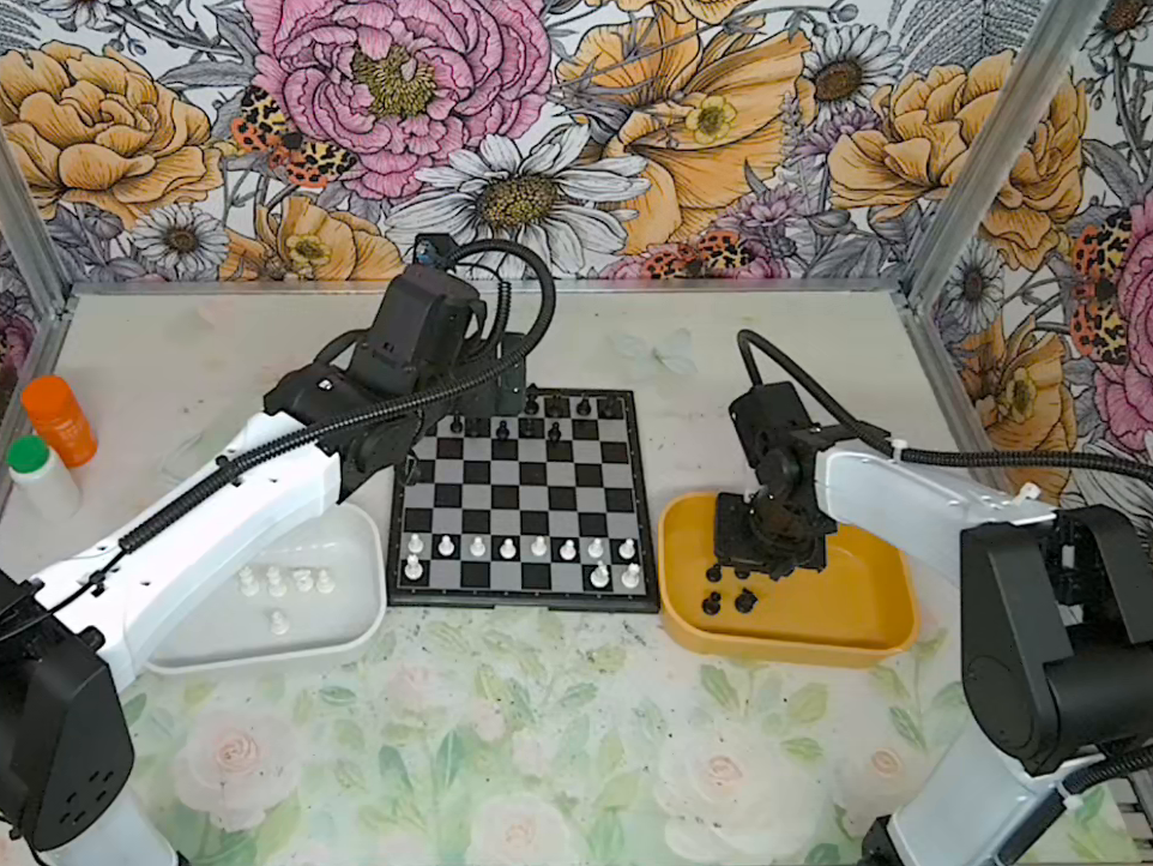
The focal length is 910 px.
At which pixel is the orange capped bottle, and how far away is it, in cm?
(53, 404), 99.3 cm
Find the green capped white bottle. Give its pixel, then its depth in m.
(49, 485), 0.951 m
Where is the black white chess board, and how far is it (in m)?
(542, 506), 1.003 m
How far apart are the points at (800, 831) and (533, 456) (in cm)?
45.0
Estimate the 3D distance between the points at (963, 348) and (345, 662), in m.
0.902
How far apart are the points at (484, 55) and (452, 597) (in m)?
0.600
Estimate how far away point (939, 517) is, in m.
0.578
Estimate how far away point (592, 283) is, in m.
1.295
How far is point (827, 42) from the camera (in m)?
1.021
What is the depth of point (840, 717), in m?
0.869
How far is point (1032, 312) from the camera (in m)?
1.064
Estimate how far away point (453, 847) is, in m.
0.797
